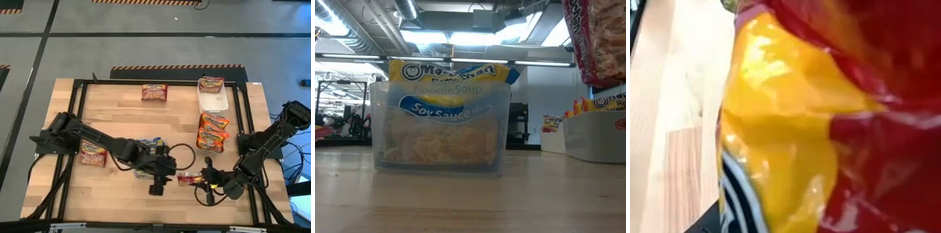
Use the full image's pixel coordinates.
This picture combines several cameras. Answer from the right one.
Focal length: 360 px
Input: What is the distance between the camera and the crumpled red-and-yellow wrapper seen at (x=874, y=138), in m?
Output: That's 0.060 m.
Input: How far into the scene is point (x=740, y=130), counting from the camera, in m?
Output: Maybe 0.066 m.
Input: In the actual world, the crumpled red-and-yellow wrapper seen at (x=874, y=138) is how far from point (x=713, y=151), in m?
Output: Somewhere around 0.257 m.
Input: How far does the camera sit from point (x=752, y=164), in m?
Output: Its depth is about 0.064 m.
Input: need distance point (x=676, y=186) to point (x=930, y=182)
(Unit: m)
Output: 0.254 m
